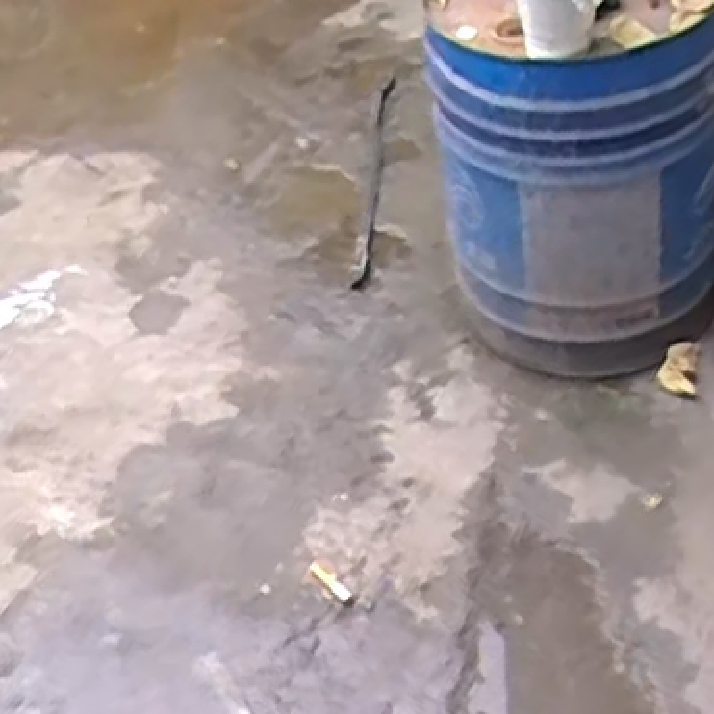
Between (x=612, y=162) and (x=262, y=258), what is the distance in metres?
0.558

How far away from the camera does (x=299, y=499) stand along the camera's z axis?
1043 mm

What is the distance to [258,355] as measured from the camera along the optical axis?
1.196 metres

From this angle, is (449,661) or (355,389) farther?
(355,389)

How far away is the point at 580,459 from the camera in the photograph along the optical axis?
1028mm

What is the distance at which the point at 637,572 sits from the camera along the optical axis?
37.07 inches

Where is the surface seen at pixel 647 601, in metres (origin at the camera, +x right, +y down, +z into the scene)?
(0.233, 0.195, 0.916)

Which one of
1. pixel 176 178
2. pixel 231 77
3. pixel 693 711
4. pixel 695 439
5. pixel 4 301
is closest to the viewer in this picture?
pixel 693 711

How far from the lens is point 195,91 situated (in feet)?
5.327

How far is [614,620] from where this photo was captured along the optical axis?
909 millimetres

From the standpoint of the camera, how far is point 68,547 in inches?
40.44

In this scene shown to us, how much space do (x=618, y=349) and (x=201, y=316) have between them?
458 millimetres

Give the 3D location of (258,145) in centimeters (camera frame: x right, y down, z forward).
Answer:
(-13.6, -29.4, 155.6)

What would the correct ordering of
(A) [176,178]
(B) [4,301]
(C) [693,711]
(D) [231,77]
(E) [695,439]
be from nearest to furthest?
(C) [693,711] < (E) [695,439] < (B) [4,301] < (A) [176,178] < (D) [231,77]

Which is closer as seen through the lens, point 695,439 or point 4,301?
point 695,439

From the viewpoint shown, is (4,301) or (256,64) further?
(256,64)

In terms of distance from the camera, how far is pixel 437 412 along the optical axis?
1093 mm

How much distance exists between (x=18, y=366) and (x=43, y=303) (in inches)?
4.04

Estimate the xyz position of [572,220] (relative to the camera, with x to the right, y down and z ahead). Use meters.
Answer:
(0.184, -0.117, 0.958)

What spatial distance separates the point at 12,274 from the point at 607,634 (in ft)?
2.683

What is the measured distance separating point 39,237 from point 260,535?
0.573 metres

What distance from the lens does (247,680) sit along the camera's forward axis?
920mm

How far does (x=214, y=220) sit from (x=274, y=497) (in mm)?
442
